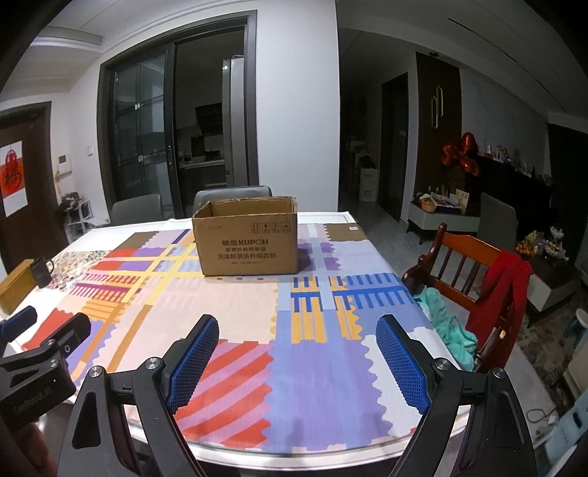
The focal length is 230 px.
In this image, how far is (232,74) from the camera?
53.14 inches

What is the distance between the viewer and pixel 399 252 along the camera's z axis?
7.058ft

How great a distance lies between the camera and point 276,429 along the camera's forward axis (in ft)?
0.721

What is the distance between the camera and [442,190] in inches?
89.62

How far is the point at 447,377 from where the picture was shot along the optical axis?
6.1 cm

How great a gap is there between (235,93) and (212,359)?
1.835 m

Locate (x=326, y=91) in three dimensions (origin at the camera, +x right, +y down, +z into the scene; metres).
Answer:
(0.205, -1.142, 1.300)

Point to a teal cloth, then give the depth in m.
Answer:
[446, 323], 0.530 m

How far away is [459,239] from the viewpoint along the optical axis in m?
0.586

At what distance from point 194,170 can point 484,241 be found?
3931mm

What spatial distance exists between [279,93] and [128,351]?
5.416 ft

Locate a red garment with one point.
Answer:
(496, 294)

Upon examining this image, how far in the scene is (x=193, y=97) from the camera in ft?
9.315

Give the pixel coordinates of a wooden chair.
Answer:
(467, 272)

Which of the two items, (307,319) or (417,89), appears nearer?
(307,319)

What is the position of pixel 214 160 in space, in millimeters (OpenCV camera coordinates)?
(-1391, -1548, 3399)

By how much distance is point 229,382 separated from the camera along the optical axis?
0.281 meters

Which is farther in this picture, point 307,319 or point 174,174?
point 174,174

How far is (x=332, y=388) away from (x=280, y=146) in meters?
1.555
